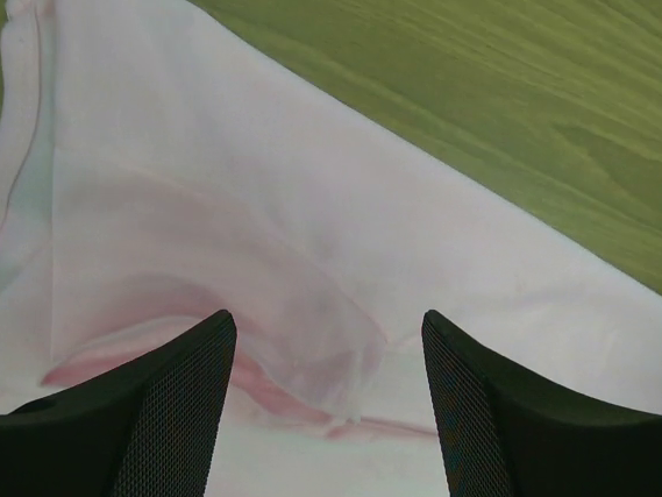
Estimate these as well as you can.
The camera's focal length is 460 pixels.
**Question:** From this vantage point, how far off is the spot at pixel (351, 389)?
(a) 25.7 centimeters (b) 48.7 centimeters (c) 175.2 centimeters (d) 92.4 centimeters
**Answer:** (a)

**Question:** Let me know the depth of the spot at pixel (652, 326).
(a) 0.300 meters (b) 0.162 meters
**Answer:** (a)

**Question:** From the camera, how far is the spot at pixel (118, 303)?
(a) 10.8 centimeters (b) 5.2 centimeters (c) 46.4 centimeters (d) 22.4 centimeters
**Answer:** (d)

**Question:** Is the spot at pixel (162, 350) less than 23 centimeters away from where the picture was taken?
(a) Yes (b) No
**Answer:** (a)

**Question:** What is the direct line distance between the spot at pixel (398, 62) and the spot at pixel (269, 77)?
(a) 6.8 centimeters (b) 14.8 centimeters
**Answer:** (a)

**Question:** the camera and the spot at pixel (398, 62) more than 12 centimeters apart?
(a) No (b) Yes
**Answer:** (b)

